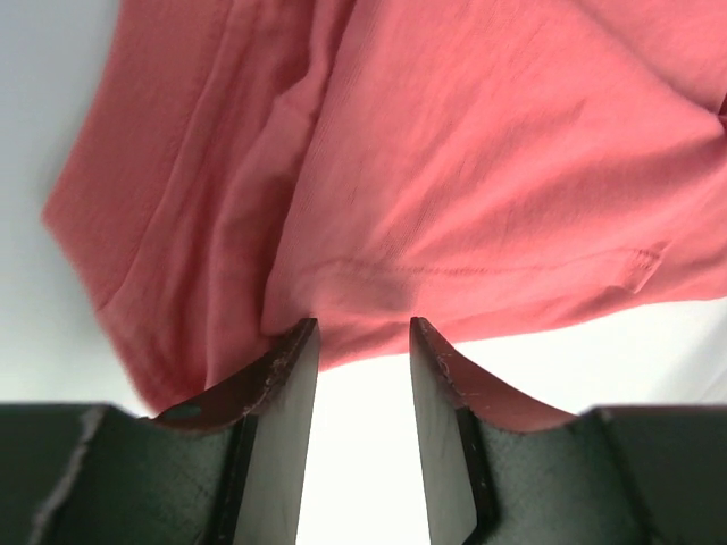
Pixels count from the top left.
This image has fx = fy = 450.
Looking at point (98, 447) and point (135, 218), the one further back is point (135, 218).
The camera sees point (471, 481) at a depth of 66 mm.
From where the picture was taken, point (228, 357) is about 131 mm away.
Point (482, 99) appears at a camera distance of 123 mm.
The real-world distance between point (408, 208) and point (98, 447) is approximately 107 mm.
